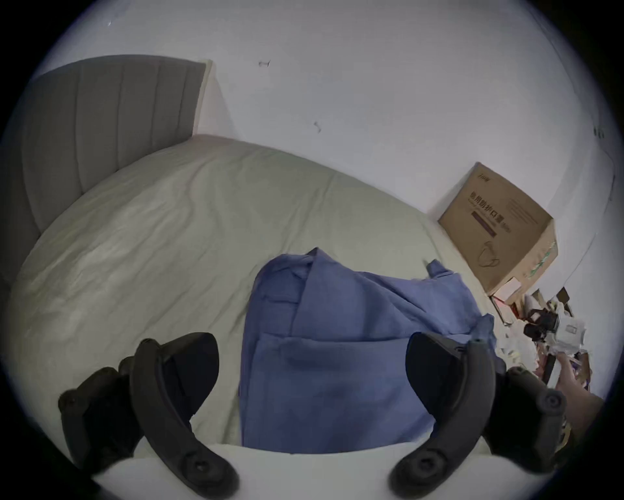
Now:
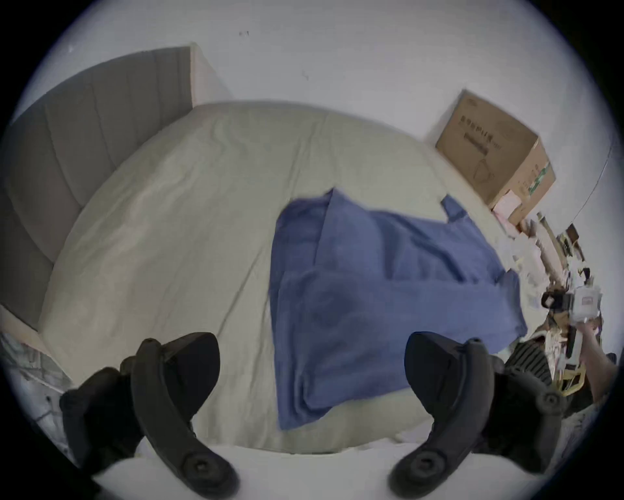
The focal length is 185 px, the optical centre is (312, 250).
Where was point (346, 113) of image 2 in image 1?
[353, 177]
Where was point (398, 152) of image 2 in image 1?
[405, 238]
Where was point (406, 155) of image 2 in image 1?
[413, 241]
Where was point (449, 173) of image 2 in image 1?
[453, 258]
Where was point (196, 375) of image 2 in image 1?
on the gripper
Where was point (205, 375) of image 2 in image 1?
on the gripper
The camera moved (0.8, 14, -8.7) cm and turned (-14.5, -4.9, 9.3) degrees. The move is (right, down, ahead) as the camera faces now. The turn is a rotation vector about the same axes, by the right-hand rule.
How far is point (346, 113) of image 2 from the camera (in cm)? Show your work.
Same point in image 1: (353, 177)
Lens distortion: too large to triangulate
Depth by eye: about 82.5 cm
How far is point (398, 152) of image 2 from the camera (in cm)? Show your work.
Same point in image 1: (405, 238)
Lens distortion: too large to triangulate
Depth by eye: about 59.3 cm
